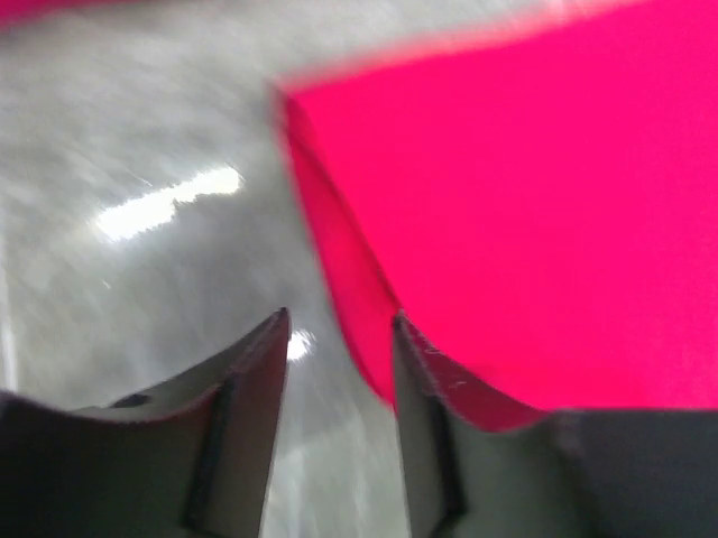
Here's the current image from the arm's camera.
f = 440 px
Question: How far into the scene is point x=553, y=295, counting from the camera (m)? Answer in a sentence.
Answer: In camera coordinates, point x=553, y=295 has a depth of 0.275 metres.

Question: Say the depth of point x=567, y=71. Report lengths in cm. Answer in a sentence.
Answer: Point x=567, y=71 appears at a camera distance of 25.5 centimetres.

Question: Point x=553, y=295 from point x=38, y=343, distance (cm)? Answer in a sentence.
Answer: The straight-line distance between point x=553, y=295 and point x=38, y=343 is 27.6 centimetres.

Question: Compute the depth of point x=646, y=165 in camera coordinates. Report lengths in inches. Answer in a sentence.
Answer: From the lens, point x=646, y=165 is about 11.2 inches away.

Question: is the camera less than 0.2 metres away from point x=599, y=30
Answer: no

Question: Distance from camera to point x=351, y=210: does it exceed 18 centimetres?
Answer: yes

